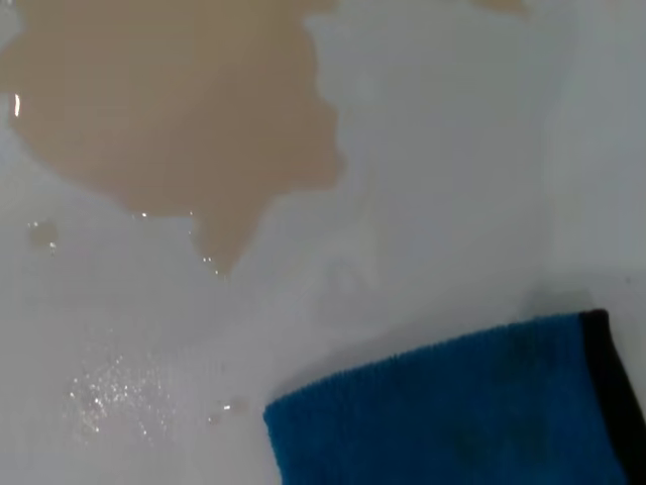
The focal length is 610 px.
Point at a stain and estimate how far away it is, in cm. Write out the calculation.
Location: (172, 102)
Edges: (20, 136), (336, 136)
Apparent span = 336 − 20 = 316 px
Actual span ≈ 11.9 cm
Distance from the camera = focal length × actual span / apparent span = 610 × 11.9 / 316 = 23.0 cm
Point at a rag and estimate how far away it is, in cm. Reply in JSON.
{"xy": [454, 409], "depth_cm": 21.6}
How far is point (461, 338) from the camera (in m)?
0.22
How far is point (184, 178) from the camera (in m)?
0.23
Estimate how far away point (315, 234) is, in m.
0.23
